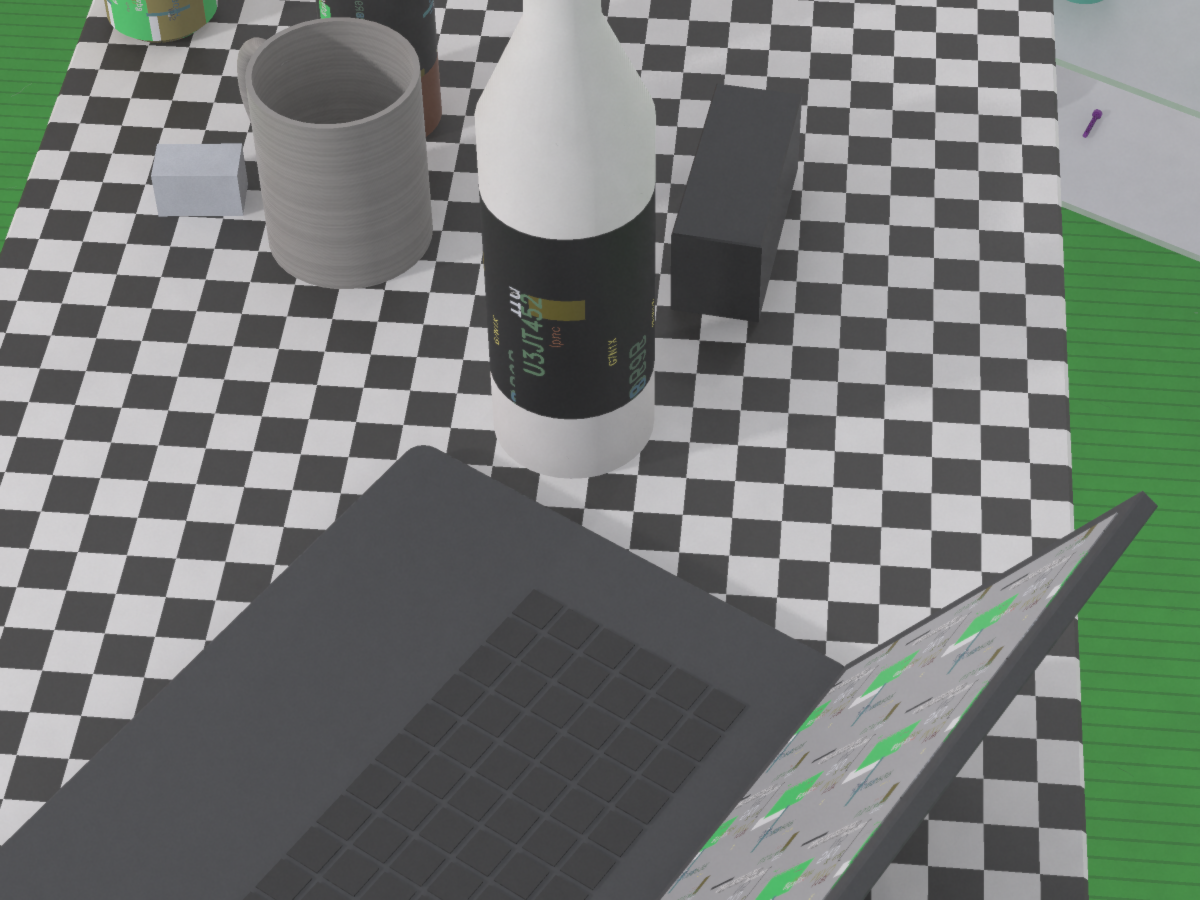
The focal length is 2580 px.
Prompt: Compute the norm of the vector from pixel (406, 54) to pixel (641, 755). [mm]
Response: ~380 mm

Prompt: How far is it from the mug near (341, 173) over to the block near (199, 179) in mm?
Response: ~109 mm

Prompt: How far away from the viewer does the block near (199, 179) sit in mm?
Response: ~1299 mm

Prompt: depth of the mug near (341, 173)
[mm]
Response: ~1224 mm

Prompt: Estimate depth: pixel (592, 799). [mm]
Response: ~1056 mm

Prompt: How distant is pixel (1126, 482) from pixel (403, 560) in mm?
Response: ~1223 mm

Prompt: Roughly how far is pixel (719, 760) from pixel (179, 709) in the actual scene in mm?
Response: ~229 mm

